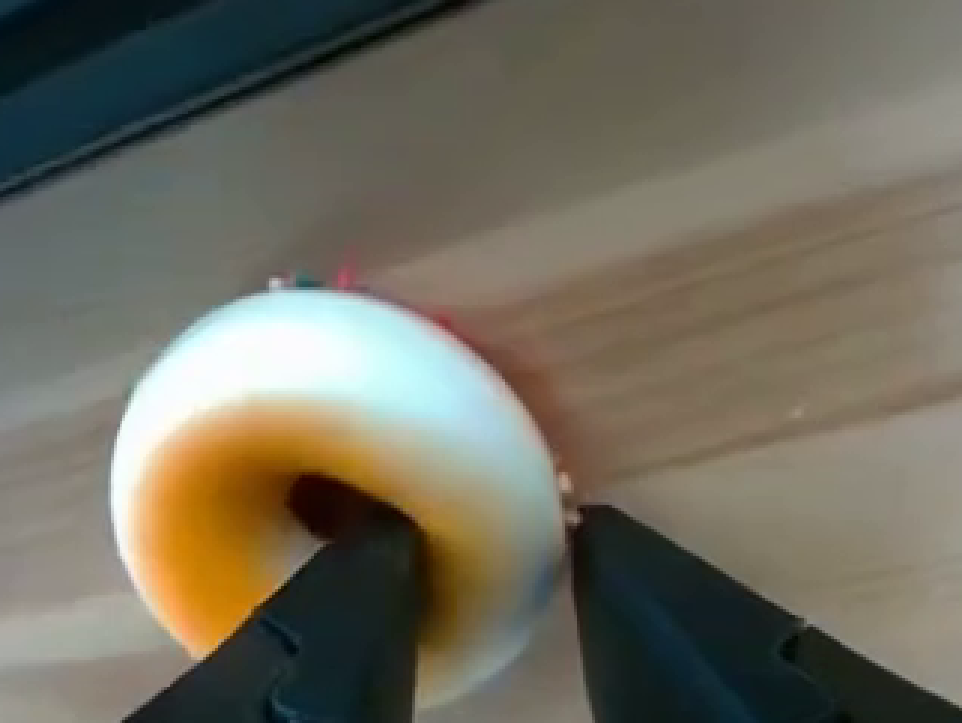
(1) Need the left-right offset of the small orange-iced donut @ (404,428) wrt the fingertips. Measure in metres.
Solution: Left 0.011 metres.
